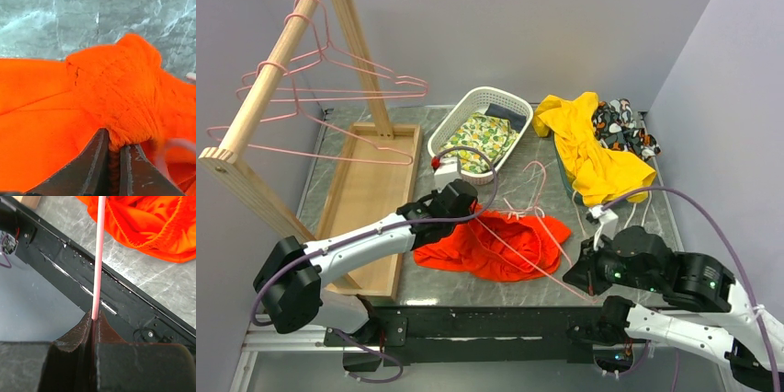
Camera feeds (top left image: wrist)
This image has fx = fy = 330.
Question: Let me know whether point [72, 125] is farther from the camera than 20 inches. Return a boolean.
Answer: false

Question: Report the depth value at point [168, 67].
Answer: 284 millimeters

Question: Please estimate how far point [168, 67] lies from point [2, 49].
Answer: 136 millimeters

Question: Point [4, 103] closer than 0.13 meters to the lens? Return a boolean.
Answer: false

